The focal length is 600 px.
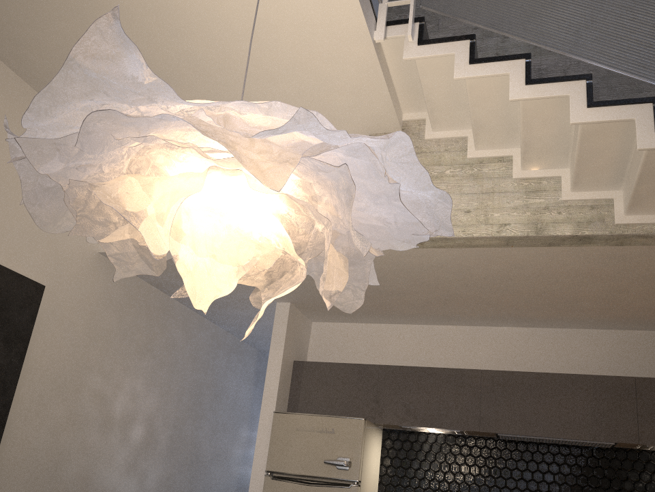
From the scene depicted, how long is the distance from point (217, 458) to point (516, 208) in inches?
182

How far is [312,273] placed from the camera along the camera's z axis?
1912 millimetres

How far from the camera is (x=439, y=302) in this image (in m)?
5.15

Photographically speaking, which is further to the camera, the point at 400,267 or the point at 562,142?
the point at 400,267

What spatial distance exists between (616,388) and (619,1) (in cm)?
301

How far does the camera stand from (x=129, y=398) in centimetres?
529

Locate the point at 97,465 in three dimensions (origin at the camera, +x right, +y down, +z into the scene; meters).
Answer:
(-1.88, 1.79, 4.87)

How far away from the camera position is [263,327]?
6.63 m

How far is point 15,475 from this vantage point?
4088 millimetres

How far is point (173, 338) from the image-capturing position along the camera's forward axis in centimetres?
596

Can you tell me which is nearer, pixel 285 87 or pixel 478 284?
pixel 285 87

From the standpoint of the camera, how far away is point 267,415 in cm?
527

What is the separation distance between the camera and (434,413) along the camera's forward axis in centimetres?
512

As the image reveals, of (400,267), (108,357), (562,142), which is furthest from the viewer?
(108,357)

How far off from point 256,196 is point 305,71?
2.50m

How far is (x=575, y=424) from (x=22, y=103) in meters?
4.80

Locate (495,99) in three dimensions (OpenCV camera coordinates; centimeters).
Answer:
(98, -85, 354)

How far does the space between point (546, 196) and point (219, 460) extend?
4.82 metres

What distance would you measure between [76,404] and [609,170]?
412cm

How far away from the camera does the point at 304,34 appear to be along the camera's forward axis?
11.6 feet

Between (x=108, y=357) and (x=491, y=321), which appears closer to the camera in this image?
(x=108, y=357)

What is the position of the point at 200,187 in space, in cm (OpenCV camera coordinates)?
(-28, -13, 135)

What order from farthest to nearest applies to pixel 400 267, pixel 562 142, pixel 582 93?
pixel 400 267 → pixel 562 142 → pixel 582 93
